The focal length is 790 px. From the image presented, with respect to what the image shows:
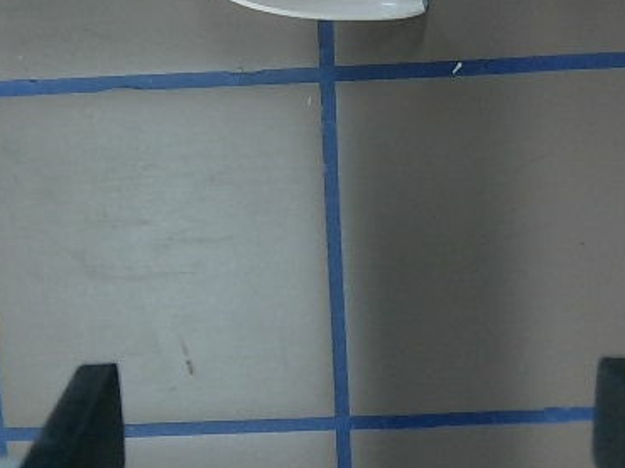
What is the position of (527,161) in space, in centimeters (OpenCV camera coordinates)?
(13.8, -4.7, 50.8)

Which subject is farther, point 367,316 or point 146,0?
point 367,316

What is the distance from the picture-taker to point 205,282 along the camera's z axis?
52.8 centimetres

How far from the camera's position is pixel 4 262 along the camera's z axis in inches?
20.70

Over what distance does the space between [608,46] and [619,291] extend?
0.160 m

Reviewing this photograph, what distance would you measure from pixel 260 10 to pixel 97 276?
0.673 ft

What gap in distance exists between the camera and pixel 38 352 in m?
0.540

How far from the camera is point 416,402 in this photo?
1.790 feet

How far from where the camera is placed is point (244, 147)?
50.7cm

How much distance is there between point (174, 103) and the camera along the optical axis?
50.1 cm

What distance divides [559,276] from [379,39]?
0.195 metres

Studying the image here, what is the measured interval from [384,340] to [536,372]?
104mm

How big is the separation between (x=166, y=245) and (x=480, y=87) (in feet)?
0.748

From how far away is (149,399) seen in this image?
54.7cm

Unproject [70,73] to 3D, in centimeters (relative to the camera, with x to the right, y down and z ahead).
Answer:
(-15.5, -10.3, 49.7)

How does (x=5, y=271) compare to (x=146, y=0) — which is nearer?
(x=146, y=0)

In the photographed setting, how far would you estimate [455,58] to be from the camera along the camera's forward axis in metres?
0.493

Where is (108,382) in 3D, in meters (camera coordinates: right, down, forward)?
(-0.035, 0.025, 0.137)

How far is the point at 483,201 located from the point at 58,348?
0.301 m

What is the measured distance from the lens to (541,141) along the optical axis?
0.505m

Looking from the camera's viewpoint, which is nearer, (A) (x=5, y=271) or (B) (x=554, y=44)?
(B) (x=554, y=44)
